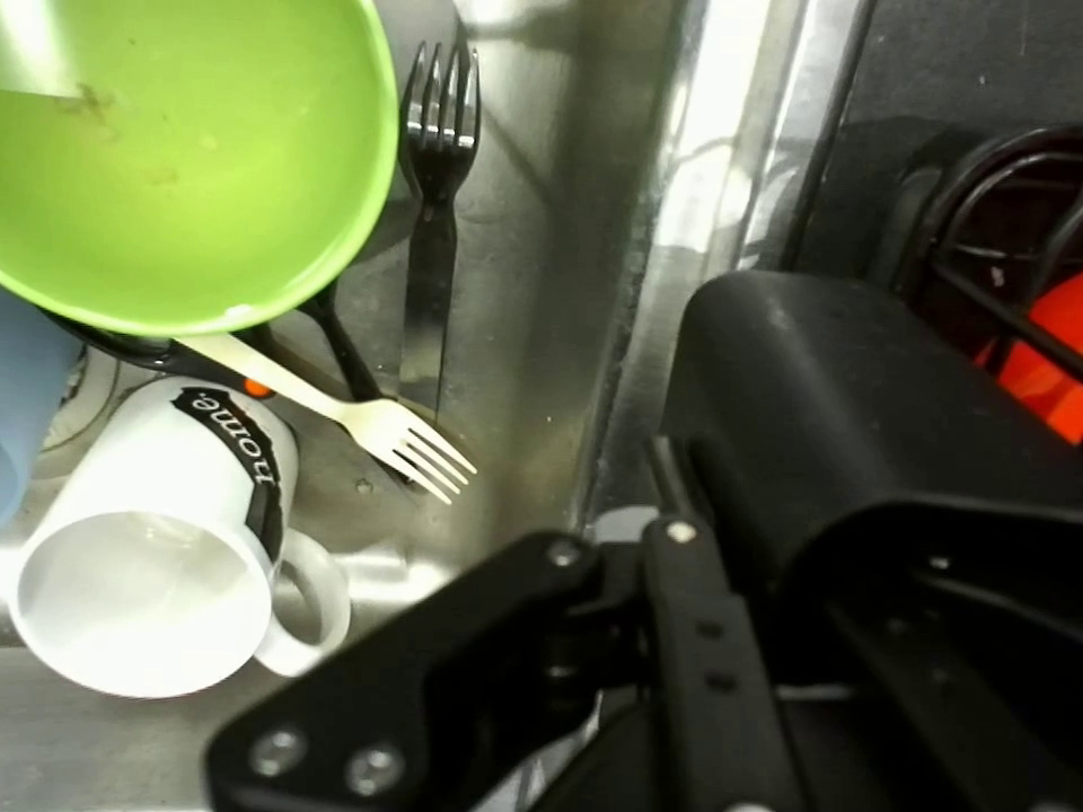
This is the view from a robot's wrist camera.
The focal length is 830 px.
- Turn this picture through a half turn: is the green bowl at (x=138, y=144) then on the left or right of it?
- right
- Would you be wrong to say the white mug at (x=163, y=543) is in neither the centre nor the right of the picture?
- no
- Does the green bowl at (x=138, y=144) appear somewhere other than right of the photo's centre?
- yes
